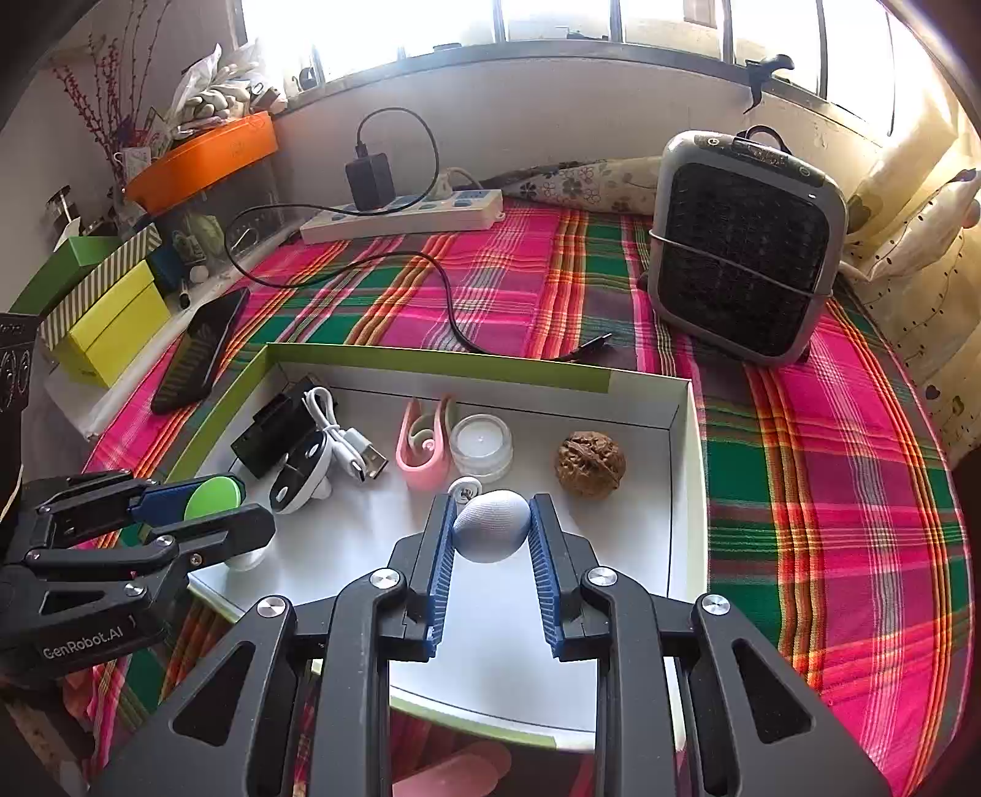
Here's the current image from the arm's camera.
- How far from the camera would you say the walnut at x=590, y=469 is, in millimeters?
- 144 mm
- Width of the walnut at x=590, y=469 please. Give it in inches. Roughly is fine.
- 1 in
